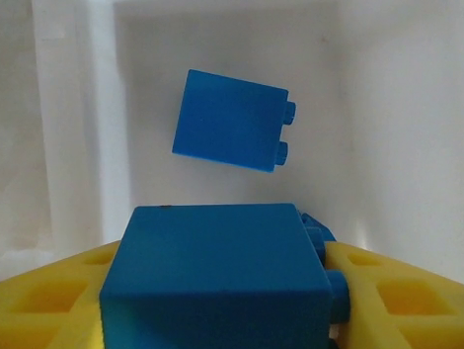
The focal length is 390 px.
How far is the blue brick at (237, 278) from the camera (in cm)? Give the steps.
Actual size ≈ 4.0 cm
Edge pixels: (106, 278), (331, 278)
Apparent size = 331 - 106 = 225 px
Depth = focal length × actual size / apparent size = 390 × 4.0 / 225 = 6.9 cm
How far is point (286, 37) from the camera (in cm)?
17.9
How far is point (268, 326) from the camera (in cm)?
6.6
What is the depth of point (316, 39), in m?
0.180
